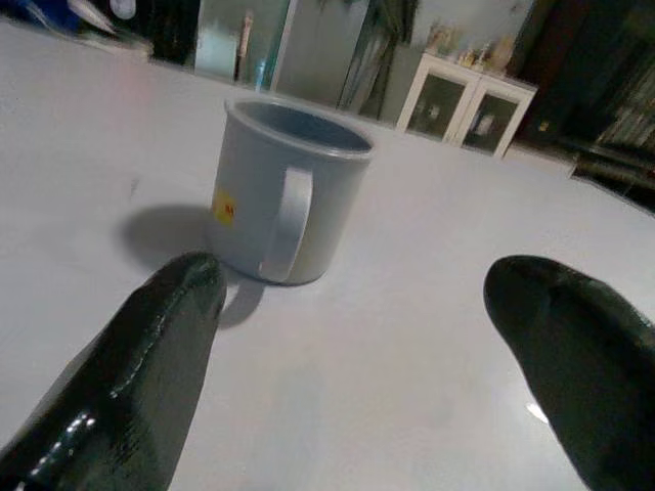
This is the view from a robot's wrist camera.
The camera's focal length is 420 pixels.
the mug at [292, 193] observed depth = 17.6 centimetres
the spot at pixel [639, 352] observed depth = 6.2 centimetres
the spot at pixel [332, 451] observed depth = 15.1 centimetres
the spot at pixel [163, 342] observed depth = 6.5 centimetres
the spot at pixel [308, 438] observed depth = 15.3 centimetres
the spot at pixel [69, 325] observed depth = 16.3 centimetres
